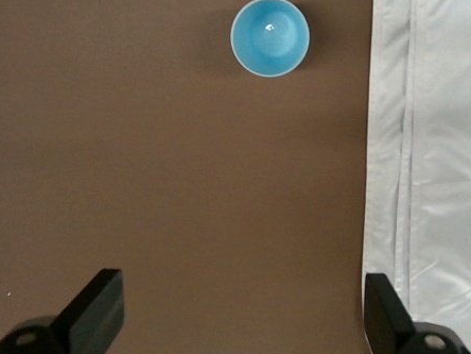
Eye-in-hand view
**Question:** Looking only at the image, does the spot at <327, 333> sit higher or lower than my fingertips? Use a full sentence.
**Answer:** The spot at <327, 333> is lower in the image.

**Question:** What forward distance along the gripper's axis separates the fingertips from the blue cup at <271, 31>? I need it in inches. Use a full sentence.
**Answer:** The remaining forward travel before the fingers are even with the blue cup at <271, 31> is 12.5 inches.

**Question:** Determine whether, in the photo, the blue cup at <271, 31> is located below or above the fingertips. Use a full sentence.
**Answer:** The blue cup at <271, 31> appears above the fingertips in the photo.

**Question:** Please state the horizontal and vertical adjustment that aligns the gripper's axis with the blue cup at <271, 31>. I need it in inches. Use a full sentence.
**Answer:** In the end effector's frame, pointing the fingers straight at the blue cup at <271, 31> calls for a shift of 0.4 inches to the right and 6.1 inches up.

